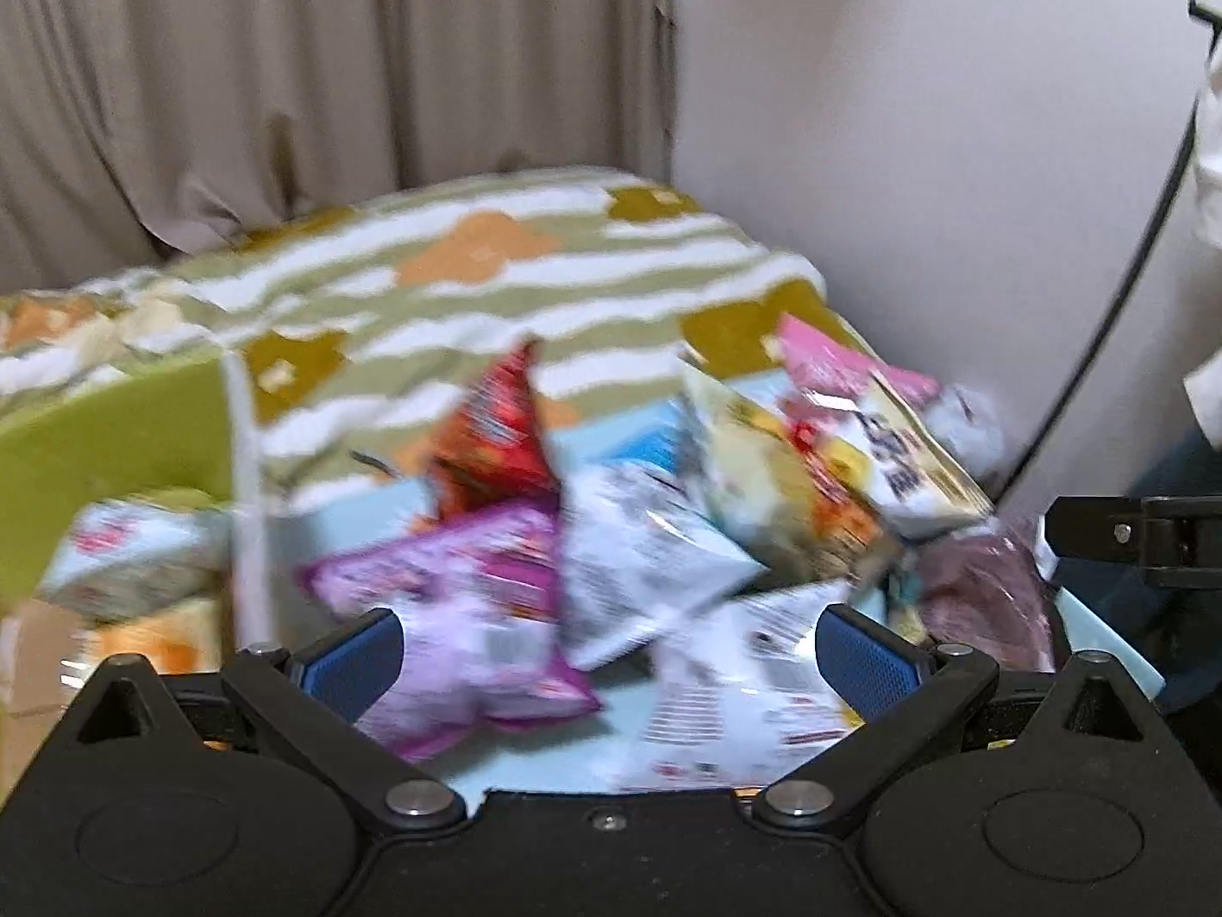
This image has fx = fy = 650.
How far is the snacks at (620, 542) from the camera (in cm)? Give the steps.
Physical span ≈ 8.8 cm
Opposite edges: (576, 472), (674, 629)
Span in the image = √((674 − 576)² + (629 − 472)²) = 185 px
Distance = focal length × physical span ÷ span in the image = 650 × 8.8 ÷ 185 = 30.9 cm
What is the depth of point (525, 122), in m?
1.30
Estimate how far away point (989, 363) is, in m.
0.85
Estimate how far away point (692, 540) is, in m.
0.29
